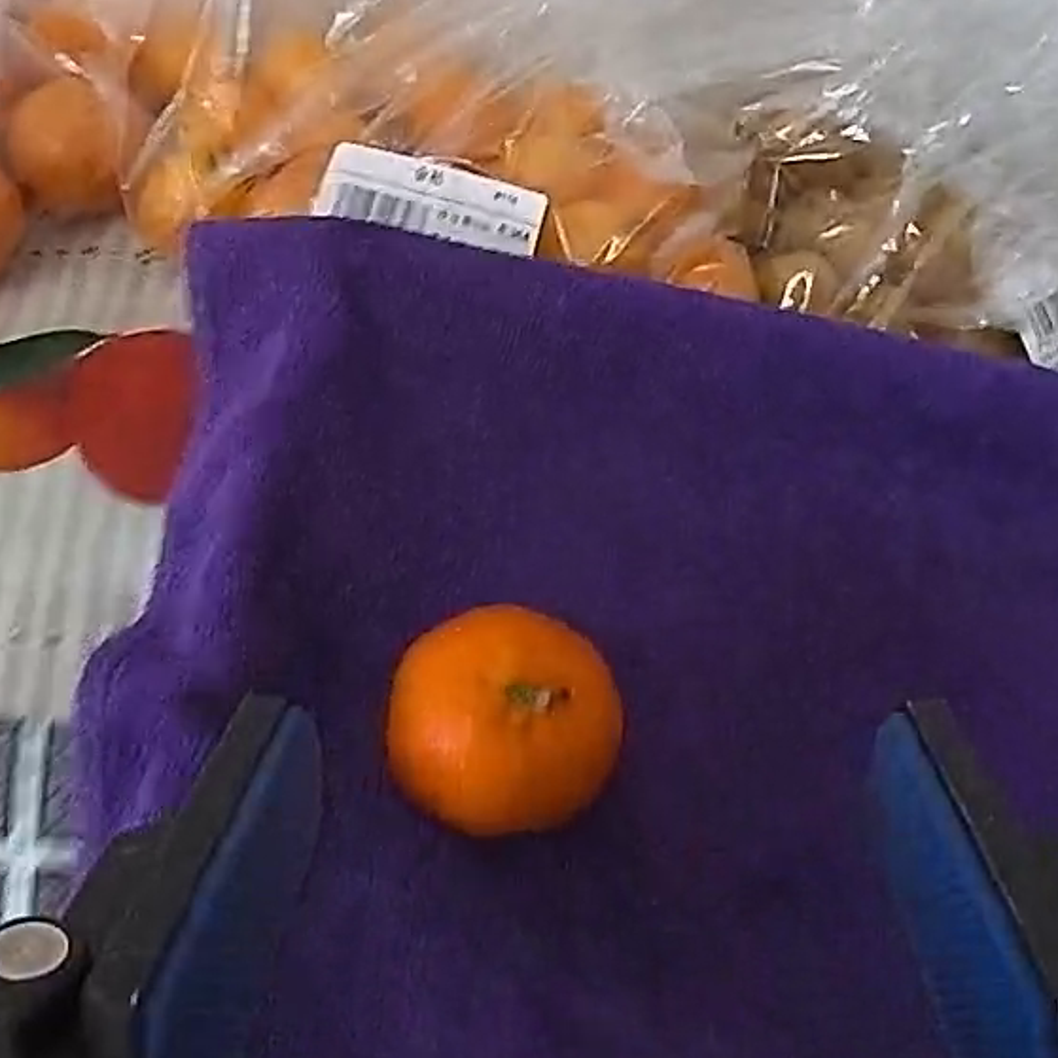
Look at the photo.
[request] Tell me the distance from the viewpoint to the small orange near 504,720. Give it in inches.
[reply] 7.6 in.
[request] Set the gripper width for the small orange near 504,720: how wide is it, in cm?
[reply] 4.1 cm.
